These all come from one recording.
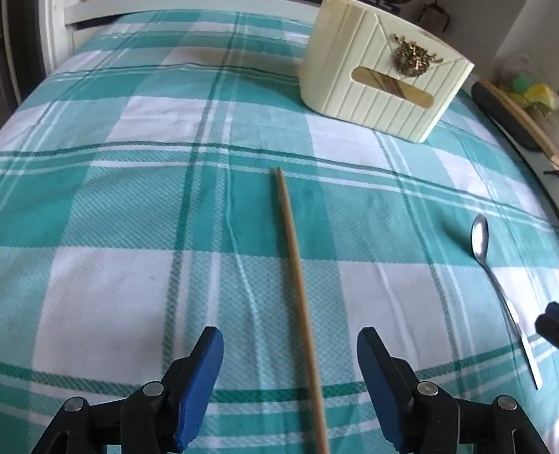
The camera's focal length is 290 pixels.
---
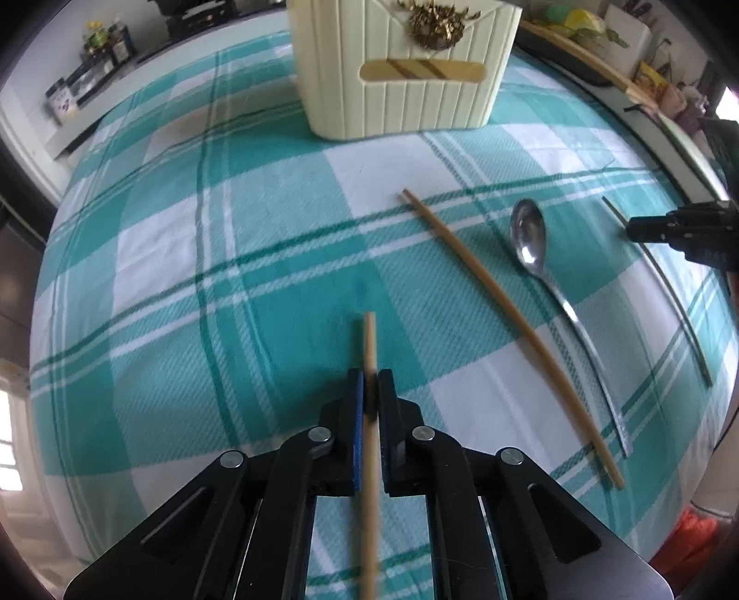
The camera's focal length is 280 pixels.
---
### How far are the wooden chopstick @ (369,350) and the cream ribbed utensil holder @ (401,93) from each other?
~17.3 centimeters

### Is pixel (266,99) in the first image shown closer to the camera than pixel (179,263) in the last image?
no

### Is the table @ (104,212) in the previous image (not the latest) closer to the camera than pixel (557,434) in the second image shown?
no

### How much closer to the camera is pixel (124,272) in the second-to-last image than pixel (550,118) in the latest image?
8.9 centimeters

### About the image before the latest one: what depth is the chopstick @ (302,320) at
~14.7 centimeters

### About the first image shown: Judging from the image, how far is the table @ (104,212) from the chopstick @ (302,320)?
~13.9 centimeters

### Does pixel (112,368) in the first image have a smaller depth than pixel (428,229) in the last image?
yes

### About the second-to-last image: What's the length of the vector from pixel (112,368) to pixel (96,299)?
~3.9 centimeters

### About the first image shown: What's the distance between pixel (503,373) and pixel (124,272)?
~27.5 centimeters

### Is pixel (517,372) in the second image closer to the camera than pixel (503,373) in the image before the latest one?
yes

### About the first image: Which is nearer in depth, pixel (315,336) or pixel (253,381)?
pixel (253,381)

